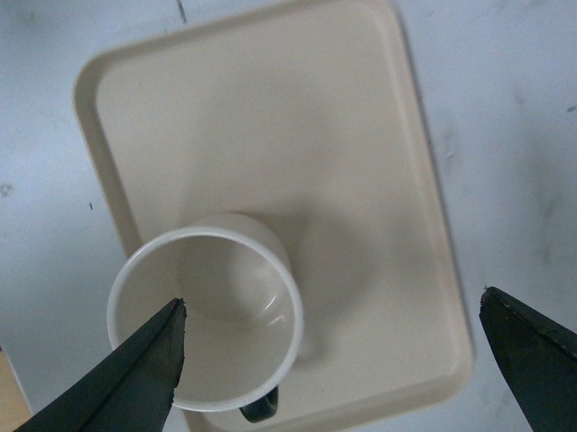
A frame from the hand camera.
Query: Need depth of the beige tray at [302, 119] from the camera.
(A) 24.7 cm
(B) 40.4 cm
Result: (A)
